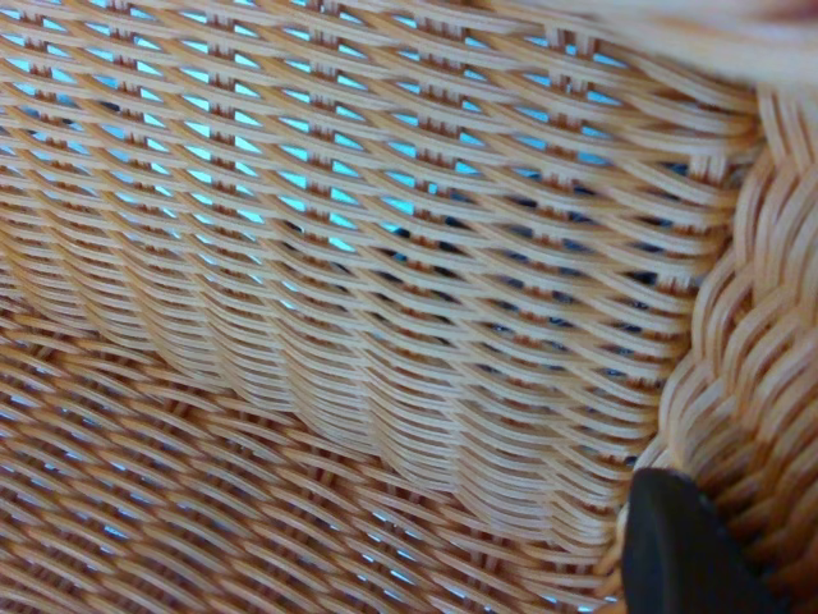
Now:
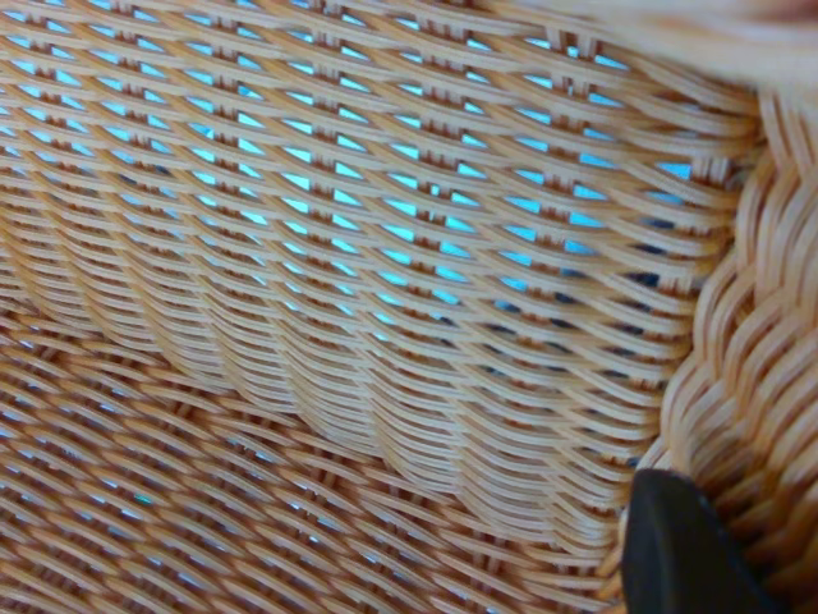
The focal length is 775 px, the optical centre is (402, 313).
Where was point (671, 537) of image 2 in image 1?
on the gripper
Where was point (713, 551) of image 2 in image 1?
on the gripper
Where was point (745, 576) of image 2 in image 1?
on the gripper
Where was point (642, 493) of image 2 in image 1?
on the gripper
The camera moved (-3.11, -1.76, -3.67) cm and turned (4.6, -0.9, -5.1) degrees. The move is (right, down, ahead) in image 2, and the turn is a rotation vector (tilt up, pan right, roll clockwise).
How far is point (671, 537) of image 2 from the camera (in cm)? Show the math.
Same point in image 1: it moves with the camera, so can't triangulate
Depth ≈ 10.1 cm
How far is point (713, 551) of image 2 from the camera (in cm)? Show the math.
Same point in image 1: it moves with the camera, so can't triangulate
Depth ≈ 9.7 cm
